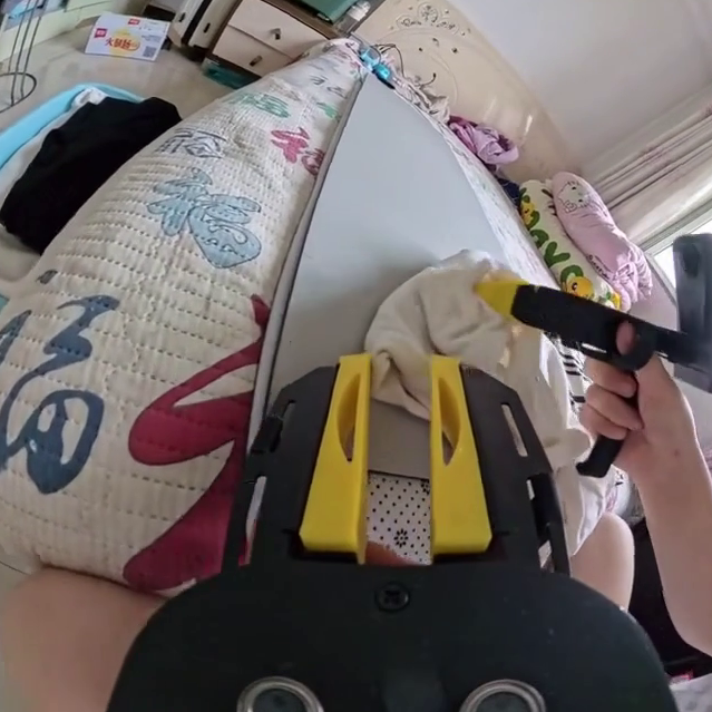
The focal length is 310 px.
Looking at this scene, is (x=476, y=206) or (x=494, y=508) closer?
(x=494, y=508)

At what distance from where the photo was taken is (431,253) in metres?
0.378

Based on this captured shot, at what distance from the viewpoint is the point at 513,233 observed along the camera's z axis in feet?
3.407

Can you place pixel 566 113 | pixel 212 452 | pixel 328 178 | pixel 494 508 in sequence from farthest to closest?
pixel 566 113
pixel 328 178
pixel 212 452
pixel 494 508

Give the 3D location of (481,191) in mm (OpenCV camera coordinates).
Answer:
(497, -678, 1095)

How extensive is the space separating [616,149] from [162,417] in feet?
10.456

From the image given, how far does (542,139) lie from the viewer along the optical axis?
5.984 ft

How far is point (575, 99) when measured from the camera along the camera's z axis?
58.21 inches

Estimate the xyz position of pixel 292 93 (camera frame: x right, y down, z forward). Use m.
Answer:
(-0.135, -0.477, 0.449)

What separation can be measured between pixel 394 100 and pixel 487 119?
1.346m

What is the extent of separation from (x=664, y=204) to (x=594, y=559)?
2.345 meters

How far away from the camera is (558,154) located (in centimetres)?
189.5

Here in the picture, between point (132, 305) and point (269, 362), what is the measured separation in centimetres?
8.0

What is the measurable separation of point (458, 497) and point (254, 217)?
0.237 meters

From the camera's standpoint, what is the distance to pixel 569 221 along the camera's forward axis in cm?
137.4

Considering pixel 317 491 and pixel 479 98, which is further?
pixel 479 98

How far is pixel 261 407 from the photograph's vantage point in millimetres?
153

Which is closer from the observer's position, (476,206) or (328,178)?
(328,178)

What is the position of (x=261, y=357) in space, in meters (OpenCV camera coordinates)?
(-0.054, 0.001, 0.173)

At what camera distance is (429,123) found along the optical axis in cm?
120.2

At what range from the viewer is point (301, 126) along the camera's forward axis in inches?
14.78

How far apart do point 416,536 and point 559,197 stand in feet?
6.732

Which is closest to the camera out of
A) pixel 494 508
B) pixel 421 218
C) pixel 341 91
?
pixel 494 508
